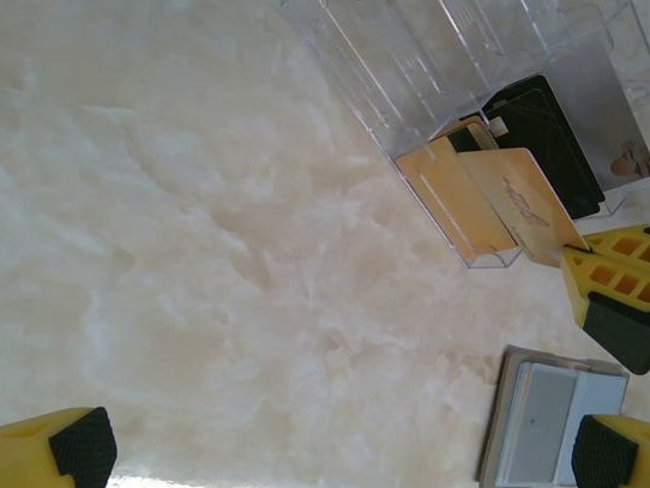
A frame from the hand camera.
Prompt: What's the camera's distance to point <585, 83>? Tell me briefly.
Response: The distance from the camera to point <585, 83> is 24.2 centimeters.

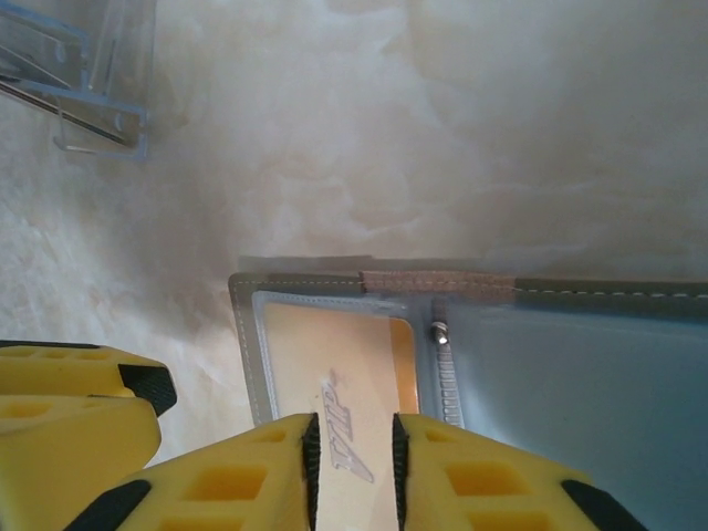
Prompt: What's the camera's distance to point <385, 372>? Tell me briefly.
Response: The distance from the camera to point <385, 372> is 11.3 centimeters.

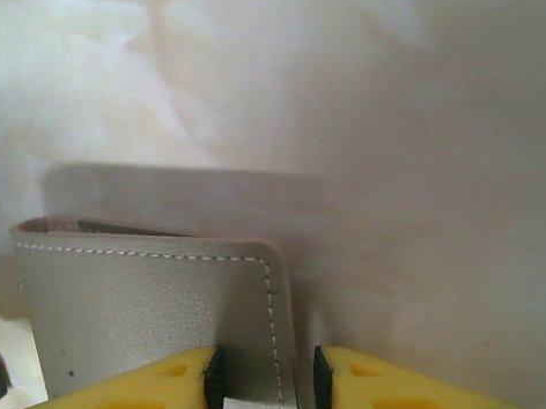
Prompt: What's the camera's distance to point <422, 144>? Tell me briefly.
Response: The distance from the camera to point <422, 144> is 7.9 centimeters.

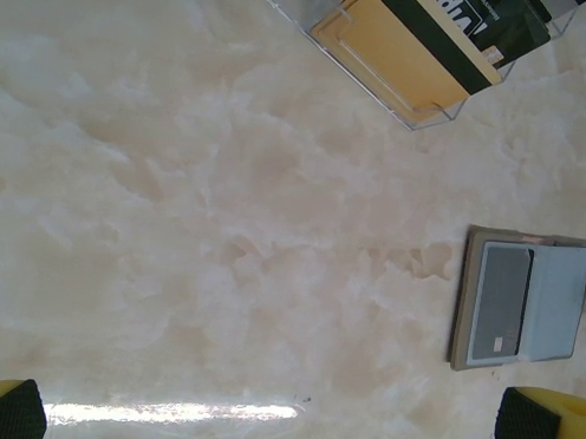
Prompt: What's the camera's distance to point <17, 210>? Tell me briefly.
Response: The distance from the camera to point <17, 210> is 19.9 centimeters.

